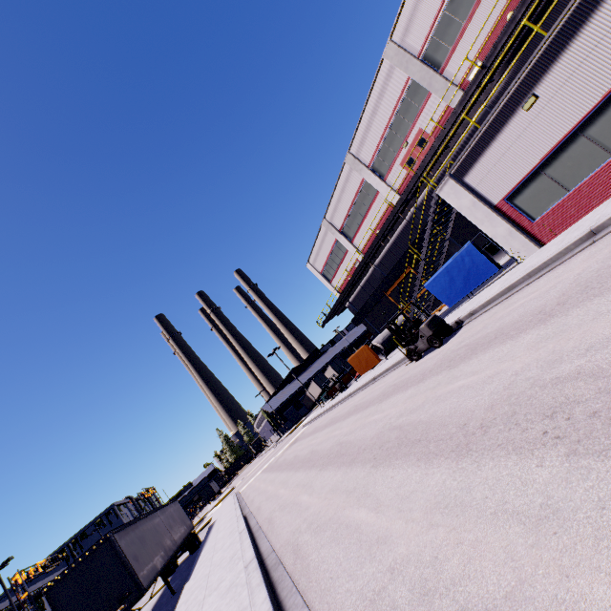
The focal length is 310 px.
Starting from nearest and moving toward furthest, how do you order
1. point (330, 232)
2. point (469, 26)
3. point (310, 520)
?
point (310, 520)
point (469, 26)
point (330, 232)

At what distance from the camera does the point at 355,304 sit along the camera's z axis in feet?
124

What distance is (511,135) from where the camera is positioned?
11.5 m

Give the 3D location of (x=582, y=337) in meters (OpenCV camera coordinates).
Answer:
(4.29, 0.49, 4.73)

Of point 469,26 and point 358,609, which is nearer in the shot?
point 358,609

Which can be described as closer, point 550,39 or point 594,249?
point 594,249

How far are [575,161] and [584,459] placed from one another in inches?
479

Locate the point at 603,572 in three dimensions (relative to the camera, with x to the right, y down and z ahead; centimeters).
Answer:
(200, 179, 205)

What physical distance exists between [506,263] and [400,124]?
41.2 feet

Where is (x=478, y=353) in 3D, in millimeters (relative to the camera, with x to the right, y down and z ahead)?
(4617, 1285, 8141)

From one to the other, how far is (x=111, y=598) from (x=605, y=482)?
56.3ft

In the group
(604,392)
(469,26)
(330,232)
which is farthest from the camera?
(330,232)

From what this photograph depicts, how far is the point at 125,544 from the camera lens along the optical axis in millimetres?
13406

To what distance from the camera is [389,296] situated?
29.8 m

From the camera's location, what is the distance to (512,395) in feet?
16.2

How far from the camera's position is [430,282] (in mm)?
17500

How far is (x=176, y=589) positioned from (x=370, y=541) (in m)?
17.4

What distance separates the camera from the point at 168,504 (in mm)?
23031

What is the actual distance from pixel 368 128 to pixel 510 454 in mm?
26004

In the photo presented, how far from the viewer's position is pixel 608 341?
4133mm

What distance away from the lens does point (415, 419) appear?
7.69 meters

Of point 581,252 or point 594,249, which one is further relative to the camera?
point 581,252

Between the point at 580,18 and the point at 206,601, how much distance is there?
18946 mm
